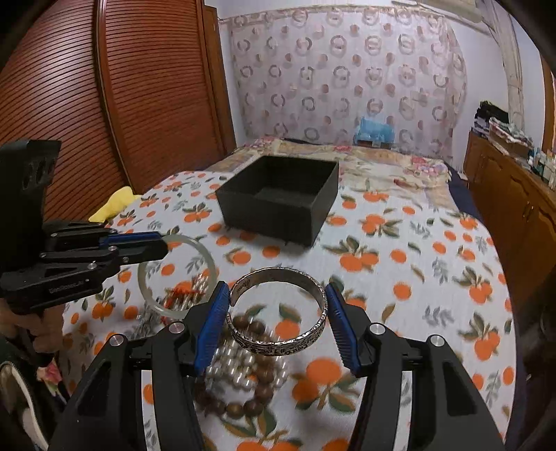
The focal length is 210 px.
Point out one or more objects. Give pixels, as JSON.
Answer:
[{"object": "engraved silver cuff bracelet", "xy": [278, 312]}]

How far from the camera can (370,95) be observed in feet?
4.965

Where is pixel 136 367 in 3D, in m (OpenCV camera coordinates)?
(-0.055, 0.052, 0.057)

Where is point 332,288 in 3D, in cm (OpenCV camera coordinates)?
(3.0, 2.9, 11.1)

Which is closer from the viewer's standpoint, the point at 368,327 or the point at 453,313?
the point at 368,327

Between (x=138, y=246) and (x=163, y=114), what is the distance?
1.050 m

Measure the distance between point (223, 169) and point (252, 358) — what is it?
1.063 meters

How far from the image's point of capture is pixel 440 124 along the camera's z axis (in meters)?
1.313

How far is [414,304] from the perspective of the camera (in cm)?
16.8

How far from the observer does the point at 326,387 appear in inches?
5.04

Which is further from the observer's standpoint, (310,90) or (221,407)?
(310,90)

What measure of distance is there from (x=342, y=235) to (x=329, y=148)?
1.222m

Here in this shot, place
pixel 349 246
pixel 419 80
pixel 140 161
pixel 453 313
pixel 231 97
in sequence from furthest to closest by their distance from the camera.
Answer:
pixel 231 97 > pixel 419 80 > pixel 140 161 > pixel 349 246 > pixel 453 313

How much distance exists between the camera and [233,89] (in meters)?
1.899

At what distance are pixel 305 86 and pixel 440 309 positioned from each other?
83.48 inches

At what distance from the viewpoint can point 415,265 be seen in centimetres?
20.2

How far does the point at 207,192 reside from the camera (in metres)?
0.384

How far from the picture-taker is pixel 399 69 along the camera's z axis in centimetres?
121.5
